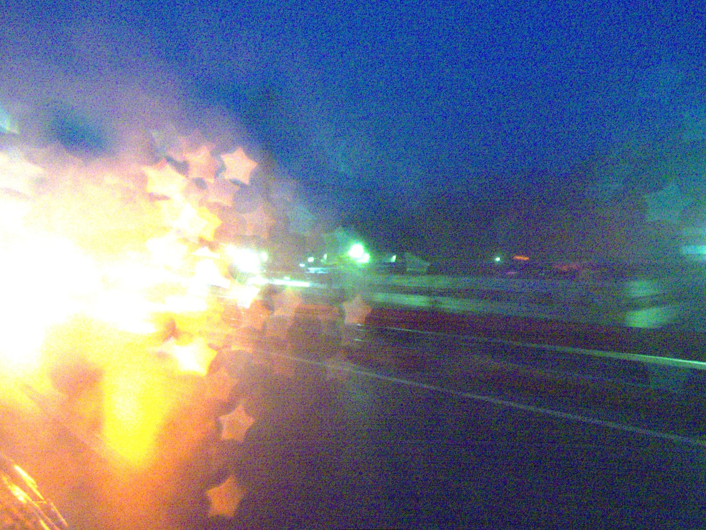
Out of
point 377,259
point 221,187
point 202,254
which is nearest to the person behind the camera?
point 221,187

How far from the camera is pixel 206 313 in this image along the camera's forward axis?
8.12 meters

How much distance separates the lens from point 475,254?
28.6 metres

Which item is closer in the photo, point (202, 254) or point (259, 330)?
point (259, 330)

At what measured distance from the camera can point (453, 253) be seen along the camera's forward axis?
2777 centimetres

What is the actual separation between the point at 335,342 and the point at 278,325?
478 inches

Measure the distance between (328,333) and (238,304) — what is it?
1408 cm

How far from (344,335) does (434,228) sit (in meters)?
8.97

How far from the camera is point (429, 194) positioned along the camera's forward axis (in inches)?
1110

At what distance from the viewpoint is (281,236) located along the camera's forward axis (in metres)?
41.0

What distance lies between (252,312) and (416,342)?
1264 cm

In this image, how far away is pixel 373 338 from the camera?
22762 mm

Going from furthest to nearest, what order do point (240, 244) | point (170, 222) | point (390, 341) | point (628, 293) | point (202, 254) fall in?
point (170, 222) > point (202, 254) > point (240, 244) > point (628, 293) > point (390, 341)

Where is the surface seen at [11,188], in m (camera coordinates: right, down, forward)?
(-2.78, -0.60, 3.71)

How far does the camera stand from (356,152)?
81.8 inches

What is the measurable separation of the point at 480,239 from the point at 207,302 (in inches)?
909

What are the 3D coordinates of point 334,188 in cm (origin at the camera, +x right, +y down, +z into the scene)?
(-94, -382, 2282)

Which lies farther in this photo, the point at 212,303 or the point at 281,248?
the point at 281,248

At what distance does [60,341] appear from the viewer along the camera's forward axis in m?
9.93

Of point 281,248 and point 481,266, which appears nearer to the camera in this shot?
point 481,266

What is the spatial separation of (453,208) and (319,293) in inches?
1656

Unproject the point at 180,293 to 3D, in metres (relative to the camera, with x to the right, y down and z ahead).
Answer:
(-3.11, 0.49, 8.07)

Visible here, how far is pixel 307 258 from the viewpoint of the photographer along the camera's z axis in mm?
39671
